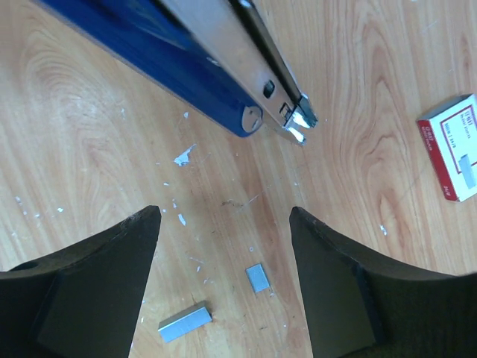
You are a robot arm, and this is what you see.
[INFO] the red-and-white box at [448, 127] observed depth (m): 0.203
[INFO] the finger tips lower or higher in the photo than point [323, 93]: lower
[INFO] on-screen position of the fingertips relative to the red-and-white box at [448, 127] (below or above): below
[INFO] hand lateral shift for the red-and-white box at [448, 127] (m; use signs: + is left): -0.156
